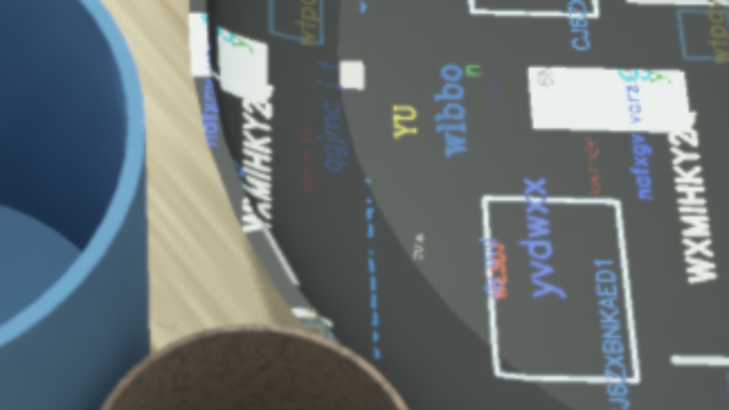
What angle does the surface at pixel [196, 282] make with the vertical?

90°

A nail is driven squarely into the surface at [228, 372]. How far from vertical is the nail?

87°

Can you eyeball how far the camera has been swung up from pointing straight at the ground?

33°

